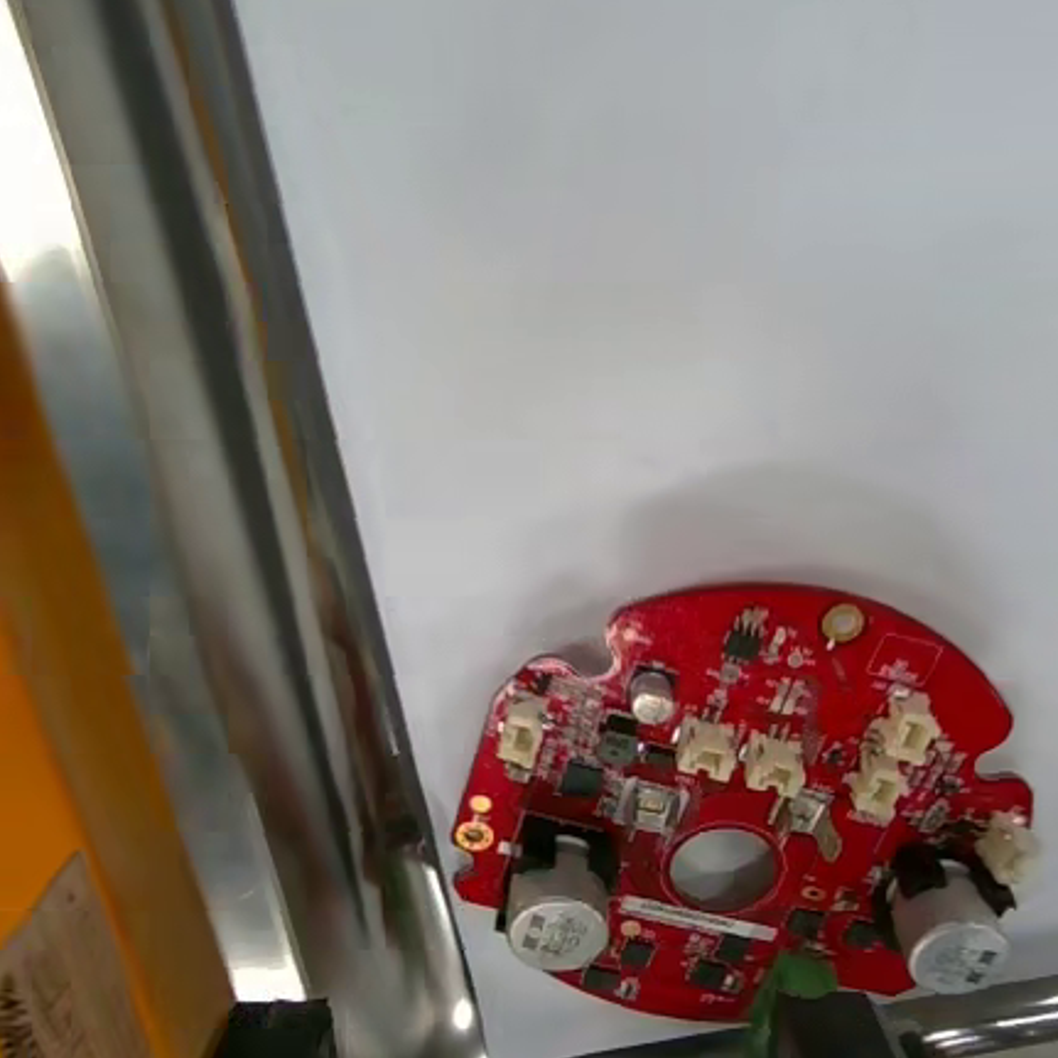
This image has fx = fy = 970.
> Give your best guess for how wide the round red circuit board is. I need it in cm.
9.5
